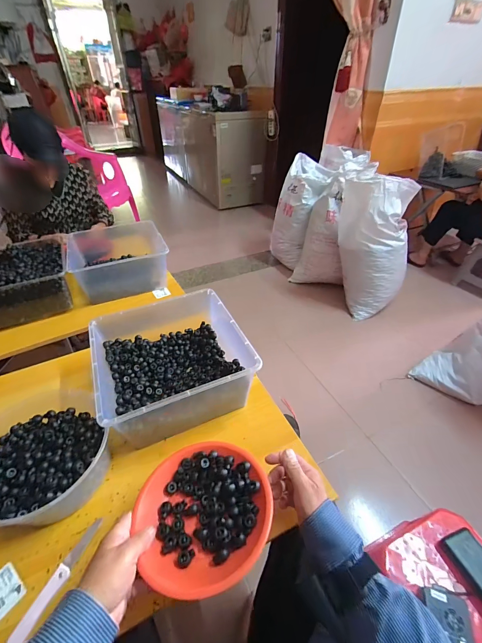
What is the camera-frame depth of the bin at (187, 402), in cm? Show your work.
Edge pixels: (94, 405), (261, 360)
Actual size across the line of sight ≈ 39.6 cm
Apparent size = sqrt((261 - 94)^2 + (405 - 360)^2) = 173 px
Focal length ≈ 290 px
Distance from the camera = focal length * actual size / apparent size = 290 * 39.6 / 173 = 66.4 cm
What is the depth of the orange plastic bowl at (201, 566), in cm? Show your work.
Edge pixels: (202, 441), (202, 599)
Actual size across the line of sight ≈ 22.7 cm
Apparent size = 599 - 441 = 158 px
Distance from the camera = focal length * actual size / apparent size = 290 * 22.7 / 158 = 41.7 cm
